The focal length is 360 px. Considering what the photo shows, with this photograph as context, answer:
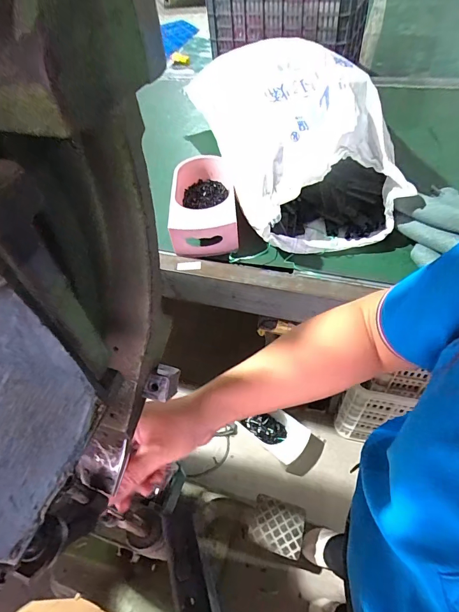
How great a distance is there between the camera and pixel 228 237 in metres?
0.79

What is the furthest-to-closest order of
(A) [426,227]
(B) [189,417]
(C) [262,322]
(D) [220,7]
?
(D) [220,7], (C) [262,322], (A) [426,227], (B) [189,417]

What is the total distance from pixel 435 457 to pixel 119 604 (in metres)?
1.17

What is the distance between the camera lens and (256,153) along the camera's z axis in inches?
34.57

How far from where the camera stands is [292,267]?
780 mm

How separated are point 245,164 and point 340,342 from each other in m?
0.67

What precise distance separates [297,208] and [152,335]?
2.212ft

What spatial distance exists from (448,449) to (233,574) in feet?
3.74

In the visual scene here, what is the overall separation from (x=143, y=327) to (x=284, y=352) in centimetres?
17.7

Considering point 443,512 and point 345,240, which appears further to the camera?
point 345,240

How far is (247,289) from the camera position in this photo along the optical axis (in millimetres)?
762

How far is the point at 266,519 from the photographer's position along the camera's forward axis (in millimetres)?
1079

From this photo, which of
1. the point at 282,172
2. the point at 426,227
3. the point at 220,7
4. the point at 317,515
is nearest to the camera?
the point at 426,227

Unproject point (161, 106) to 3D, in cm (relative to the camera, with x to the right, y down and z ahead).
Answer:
(-23.7, -69.5, 125.6)

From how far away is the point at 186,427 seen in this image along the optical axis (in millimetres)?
341

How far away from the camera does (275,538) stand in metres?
1.06

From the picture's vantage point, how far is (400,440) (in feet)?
0.89

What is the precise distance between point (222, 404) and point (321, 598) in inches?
41.59

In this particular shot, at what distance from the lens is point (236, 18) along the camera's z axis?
166.3cm

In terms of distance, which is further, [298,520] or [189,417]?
[298,520]

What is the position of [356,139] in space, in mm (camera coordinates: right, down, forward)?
(252, -329, 712)

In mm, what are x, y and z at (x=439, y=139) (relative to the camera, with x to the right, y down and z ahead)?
(713, -564, 1222)

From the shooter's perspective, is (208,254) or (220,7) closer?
(208,254)
